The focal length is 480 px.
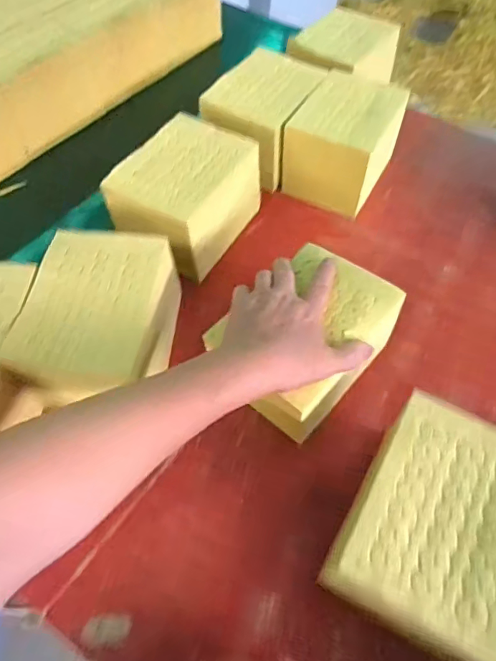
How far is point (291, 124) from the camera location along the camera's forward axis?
622mm

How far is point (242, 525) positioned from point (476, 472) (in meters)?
0.210

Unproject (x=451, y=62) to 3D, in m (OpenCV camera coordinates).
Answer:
(1.008, -1.329, 2.397)

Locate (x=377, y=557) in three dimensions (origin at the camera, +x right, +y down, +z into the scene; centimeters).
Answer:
(9.0, 15.8, 33.6)

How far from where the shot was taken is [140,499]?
1.503 ft

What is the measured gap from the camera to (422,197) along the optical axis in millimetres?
719

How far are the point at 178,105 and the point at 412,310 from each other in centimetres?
50.3

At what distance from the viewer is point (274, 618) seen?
16.05 inches

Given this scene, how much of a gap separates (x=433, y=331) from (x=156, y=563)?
1.312 ft

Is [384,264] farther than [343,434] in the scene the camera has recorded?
Yes

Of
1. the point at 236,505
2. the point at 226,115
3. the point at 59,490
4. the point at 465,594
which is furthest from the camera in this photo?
the point at 226,115

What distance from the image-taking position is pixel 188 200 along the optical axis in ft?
1.775

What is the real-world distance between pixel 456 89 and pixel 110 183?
2.381m

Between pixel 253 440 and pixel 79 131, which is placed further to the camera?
pixel 79 131

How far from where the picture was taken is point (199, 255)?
590 mm

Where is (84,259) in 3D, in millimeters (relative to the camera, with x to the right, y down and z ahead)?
(-162, -71, 481)

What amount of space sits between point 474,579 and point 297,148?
0.514 metres

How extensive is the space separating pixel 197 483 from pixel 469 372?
0.331 metres

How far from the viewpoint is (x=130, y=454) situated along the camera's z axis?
0.320 meters

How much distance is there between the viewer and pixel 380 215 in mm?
691

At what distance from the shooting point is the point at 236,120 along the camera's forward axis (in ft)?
2.078

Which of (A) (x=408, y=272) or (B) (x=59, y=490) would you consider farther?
(A) (x=408, y=272)

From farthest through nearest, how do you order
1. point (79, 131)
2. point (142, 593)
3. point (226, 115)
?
point (79, 131) → point (226, 115) → point (142, 593)
